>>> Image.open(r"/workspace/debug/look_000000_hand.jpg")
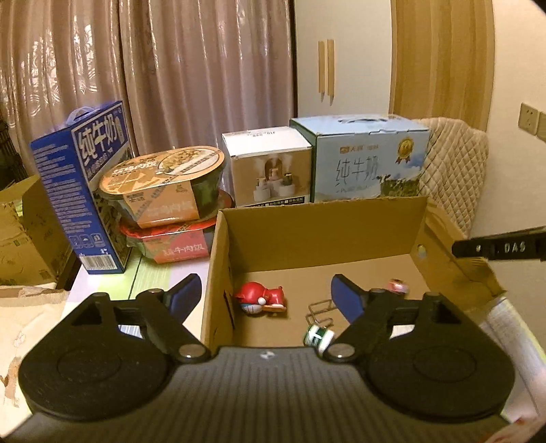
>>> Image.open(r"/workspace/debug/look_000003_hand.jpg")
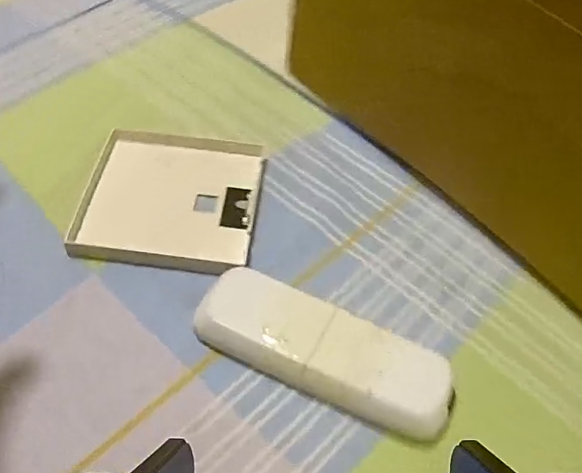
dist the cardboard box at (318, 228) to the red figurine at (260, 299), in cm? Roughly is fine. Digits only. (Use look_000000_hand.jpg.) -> 13
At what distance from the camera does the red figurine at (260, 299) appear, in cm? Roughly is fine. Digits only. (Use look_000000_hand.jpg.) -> 33
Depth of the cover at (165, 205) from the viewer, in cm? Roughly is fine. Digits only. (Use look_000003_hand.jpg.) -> 30
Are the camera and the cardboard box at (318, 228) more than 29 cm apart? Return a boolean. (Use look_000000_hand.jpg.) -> True
